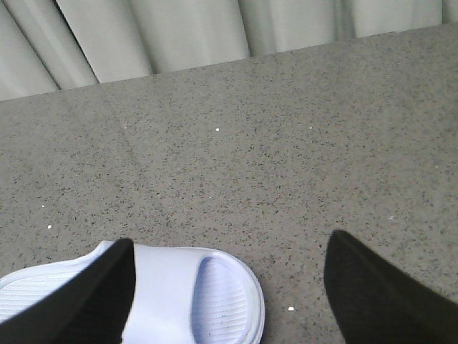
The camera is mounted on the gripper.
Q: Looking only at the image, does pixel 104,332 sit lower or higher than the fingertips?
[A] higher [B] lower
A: [B] lower
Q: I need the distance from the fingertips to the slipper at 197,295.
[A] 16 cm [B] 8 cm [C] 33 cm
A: [A] 16 cm
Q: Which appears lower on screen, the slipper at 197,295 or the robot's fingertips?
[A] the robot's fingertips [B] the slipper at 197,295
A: [B] the slipper at 197,295
